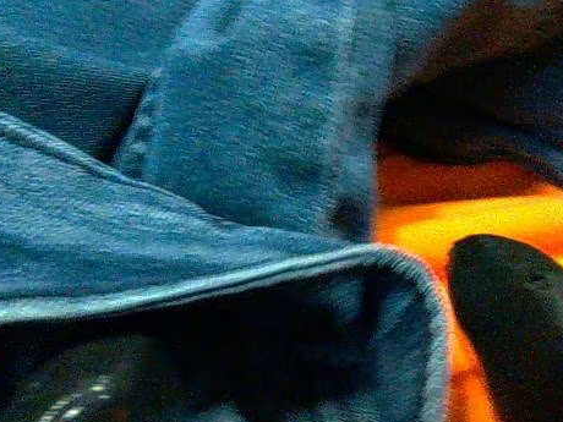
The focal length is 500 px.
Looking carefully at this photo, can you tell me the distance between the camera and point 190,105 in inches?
4.27

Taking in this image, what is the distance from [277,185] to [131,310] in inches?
1.46

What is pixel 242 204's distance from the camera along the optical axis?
95mm

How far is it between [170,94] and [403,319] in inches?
2.69

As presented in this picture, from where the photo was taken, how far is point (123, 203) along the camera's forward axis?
0.323 feet

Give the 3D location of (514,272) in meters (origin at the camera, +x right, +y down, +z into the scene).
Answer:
(0.042, 0.011, 0.088)

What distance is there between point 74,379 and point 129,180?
4.7cm

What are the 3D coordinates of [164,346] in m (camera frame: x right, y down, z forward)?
(-0.018, 0.021, 0.079)

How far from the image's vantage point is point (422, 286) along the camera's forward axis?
0.083 m

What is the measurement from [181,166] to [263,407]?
5.4 cm

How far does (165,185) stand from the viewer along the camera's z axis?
97 millimetres

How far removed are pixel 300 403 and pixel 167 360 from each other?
3.8 cm

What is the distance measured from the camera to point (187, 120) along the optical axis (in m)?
0.108

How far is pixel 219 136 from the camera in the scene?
105mm

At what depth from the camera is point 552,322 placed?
0.068m

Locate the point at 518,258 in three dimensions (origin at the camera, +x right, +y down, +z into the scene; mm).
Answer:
(45, 9, 92)

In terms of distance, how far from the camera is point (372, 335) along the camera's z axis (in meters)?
0.094
